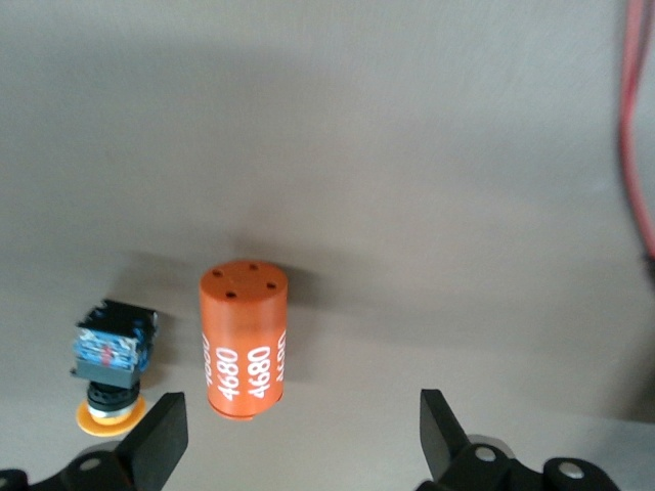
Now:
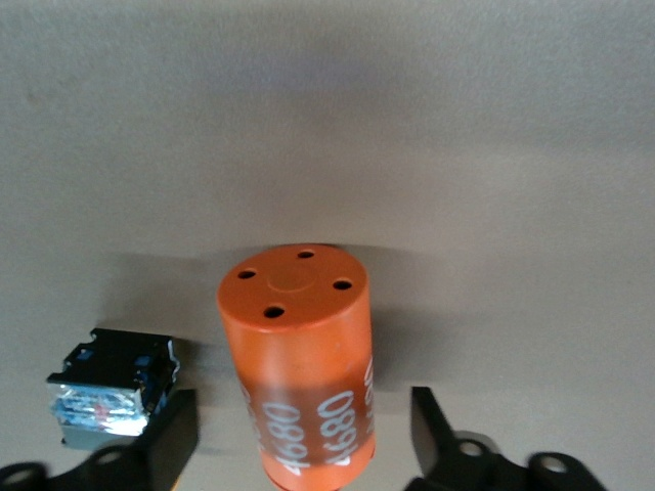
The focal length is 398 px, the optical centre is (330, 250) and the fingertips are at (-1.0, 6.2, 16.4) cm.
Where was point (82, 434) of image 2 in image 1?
[89, 367]
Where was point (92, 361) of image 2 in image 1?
[104, 318]
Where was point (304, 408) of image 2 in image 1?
[240, 353]
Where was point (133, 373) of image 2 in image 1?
[131, 329]
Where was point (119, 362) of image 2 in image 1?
[122, 321]
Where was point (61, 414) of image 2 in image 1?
[79, 350]
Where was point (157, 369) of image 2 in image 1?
[146, 329]
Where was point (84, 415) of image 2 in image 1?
[94, 353]
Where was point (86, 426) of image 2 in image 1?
[94, 361]
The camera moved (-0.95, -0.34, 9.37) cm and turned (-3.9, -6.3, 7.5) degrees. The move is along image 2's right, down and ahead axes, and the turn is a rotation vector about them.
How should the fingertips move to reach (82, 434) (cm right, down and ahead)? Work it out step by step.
In image 1: (89, 367)
Lens distortion: small
Without the rotation = (89, 367) rotated by (3.9, 6.3, -7.5) degrees = (163, 358)
Disparity in x = 163 - 82 = 81 px
Pixels from centre = 163 - 330 = -167 px
Depth = (focal length * move right - pixels from centre * move ahead) / disparity = (398 * (-0.95) - (-167) * 9.37) / 81 = (-378.1 - (-1564.79)) / 81 = 1186.69 / 81 = 14.7 cm
Right of the camera ~ -9.3 cm
Down from the camera ~ 6.9 cm
Offset = (right, down, depth) - fingertips = (-9.3, 6.9, 14.7) - (-1.0, 6.2, 16.4) = (-8.3, 0.7, -1.7) cm
Between the fingers? no
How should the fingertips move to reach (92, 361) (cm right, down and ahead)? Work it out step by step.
In image 1: (104, 318)
Lens distortion: small
Without the rotation = (104, 318) rotated by (3.9, 6.3, -7.5) degrees = (169, 312)
Disparity in x = 169 - 92 = 77 px
Pixels from centre = 169 - 330 = -161 px
Depth = (focal length * move right - pixels from centre * move ahead) / disparity = (398 * (-0.95) - (-161) * 9.37) / 77 = (-378.1 - (-1508.57)) / 77 = 1130.47 / 77 = 14.7 cm
Right of the camera = (x - centre x) * depth / focal length = (92 - 330) * 14.7 / 398 = -8.8 cm
Down from the camera = (y - centre y) * depth / focal length = (361 - 250) * 14.7 / 398 = 4.1 cm
Offset = (right, down, depth) - fingertips = (-8.8, 4.1, 14.7) - (-1.0, 6.2, 16.4) = (-7.8, -2.1, -1.7) cm
Between the fingers? no
